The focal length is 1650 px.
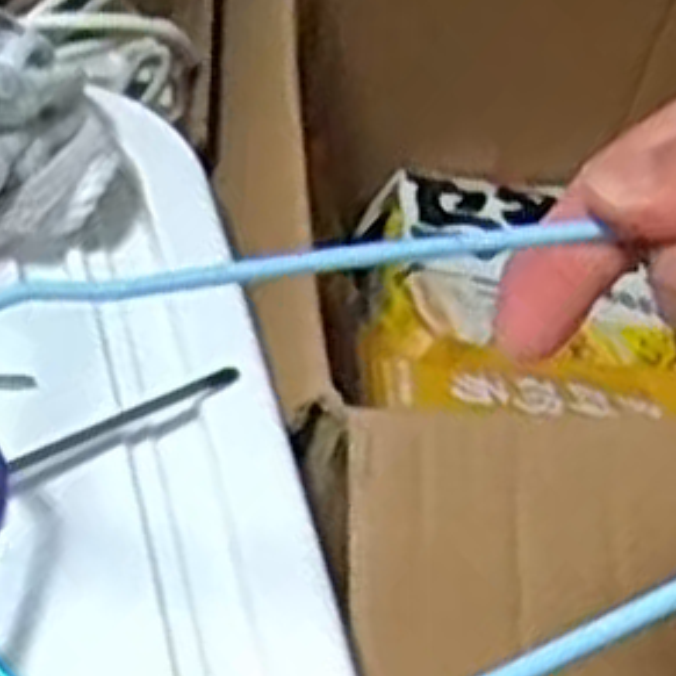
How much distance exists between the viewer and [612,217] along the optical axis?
29.6cm

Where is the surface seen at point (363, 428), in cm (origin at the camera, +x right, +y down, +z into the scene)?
(0.8, 3.0, 54.5)

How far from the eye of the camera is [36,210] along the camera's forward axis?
22.12 inches

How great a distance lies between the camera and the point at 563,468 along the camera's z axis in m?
0.546

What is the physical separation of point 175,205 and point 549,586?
0.191 m

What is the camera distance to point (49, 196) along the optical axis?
0.560 m

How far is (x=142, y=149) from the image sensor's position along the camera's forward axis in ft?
2.033

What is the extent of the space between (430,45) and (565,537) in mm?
372

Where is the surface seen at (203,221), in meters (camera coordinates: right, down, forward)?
(-0.049, -0.042, 0.599)

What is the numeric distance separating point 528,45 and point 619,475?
14.56 inches

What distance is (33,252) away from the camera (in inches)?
23.21

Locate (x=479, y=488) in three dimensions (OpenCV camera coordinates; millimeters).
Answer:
(46, 49, 545)

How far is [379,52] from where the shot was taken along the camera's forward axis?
2.781ft

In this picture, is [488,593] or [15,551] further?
[488,593]

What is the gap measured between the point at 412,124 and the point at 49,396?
39.2 centimetres

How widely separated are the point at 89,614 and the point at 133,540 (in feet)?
0.101

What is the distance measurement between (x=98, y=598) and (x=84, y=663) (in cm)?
2.2

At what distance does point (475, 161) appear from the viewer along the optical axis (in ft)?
2.954

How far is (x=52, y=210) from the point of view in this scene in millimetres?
563
